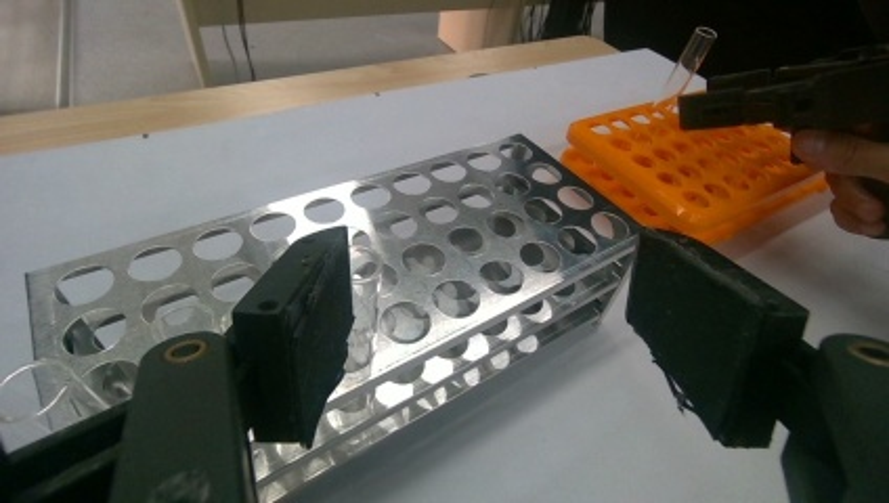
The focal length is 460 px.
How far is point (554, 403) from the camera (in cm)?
23.4
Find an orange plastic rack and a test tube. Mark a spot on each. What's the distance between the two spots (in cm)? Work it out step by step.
Orange plastic rack: at (699, 183), depth ≈ 30.6 cm
Test tube: at (701, 38), depth ≈ 31.9 cm
Difference across the image ≈ 10.5 cm
Depth difference = 31.9 - 30.6 = 1.3 cm
Total distance = sqrt(difference across the image^2 + depth difference^2) = sqrt(10.5^2 + 1.3^2) = 10.6 cm
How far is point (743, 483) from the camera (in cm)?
21.6
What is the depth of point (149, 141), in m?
0.349
